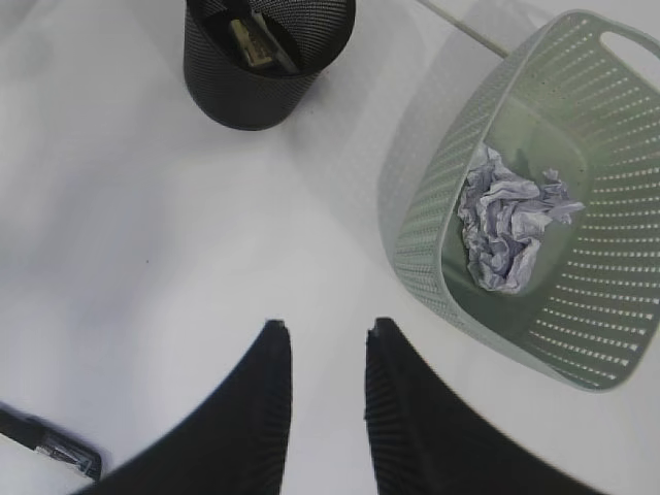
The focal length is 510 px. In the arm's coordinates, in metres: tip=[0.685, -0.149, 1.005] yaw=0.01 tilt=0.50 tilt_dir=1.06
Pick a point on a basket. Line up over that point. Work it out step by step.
Basket: at (562, 105)
Where the gripper would land: (233, 269)
Offset right in the image: about 0.248 m
Offset up in the image: about 0.121 m
Image right, in the arm's axes = (cos(yaw), sin(yaw)) = (cos(0.01), sin(0.01)) = (1.000, 0.010)
Image up, in the arm's axes = (-sin(yaw), cos(yaw)) = (-0.010, 1.000)
Move = offset right * image right + offset up * image up = 0.248 * (1.000, 0.010) + 0.121 * (-0.010, 1.000) = (0.247, 0.123) m
Goal = tip + move = (0.685, -0.149) + (0.247, 0.123) = (0.932, -0.026) m
Length of the move = sqrt(0.247^2 + 0.123^2) = 0.276 m
Lined up to begin with (within 0.02 m)? 0.276 >= 0.02, so no
